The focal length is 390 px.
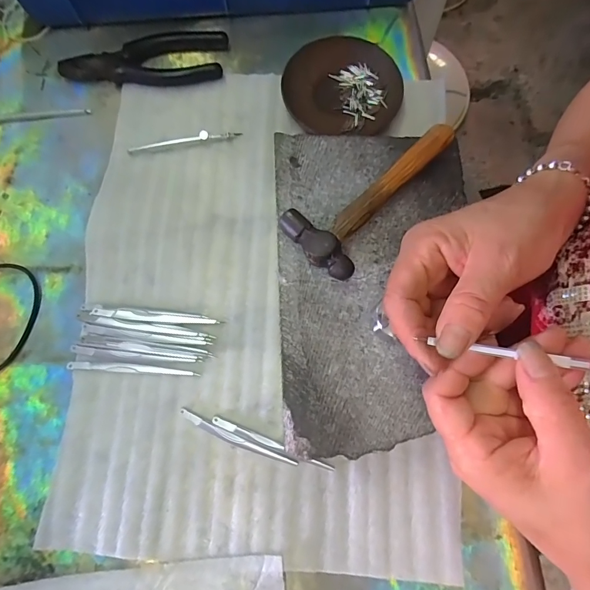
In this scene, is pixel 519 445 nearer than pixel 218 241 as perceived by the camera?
Yes

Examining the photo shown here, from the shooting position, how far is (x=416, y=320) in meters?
0.208

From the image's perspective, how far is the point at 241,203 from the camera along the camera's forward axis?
1.194ft

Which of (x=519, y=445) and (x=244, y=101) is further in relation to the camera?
(x=244, y=101)

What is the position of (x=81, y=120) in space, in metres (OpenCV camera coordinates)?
(-0.213, -0.174, 0.385)

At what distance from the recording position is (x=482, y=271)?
7.71 inches

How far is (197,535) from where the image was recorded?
0.294 meters

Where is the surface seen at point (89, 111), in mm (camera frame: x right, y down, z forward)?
(-207, -184, 388)

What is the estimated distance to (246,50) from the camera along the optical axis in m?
0.416

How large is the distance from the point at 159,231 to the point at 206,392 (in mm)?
151

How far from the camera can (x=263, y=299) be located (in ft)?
1.112

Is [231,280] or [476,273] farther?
[231,280]

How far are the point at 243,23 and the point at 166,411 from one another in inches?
15.70

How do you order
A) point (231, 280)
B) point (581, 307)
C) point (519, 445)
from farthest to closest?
point (231, 280) → point (581, 307) → point (519, 445)

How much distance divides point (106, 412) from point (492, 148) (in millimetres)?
1090

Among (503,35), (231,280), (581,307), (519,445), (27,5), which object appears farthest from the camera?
(503,35)

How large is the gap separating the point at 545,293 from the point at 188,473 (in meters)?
0.291

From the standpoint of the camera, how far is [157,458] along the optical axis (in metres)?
0.308

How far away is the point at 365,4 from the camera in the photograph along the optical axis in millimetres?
410

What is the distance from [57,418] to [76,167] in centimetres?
23.2

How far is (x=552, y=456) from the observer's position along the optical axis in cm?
17.7

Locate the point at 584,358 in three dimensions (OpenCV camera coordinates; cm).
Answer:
(14.9, 3.3, 19.9)

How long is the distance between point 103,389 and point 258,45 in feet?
1.261
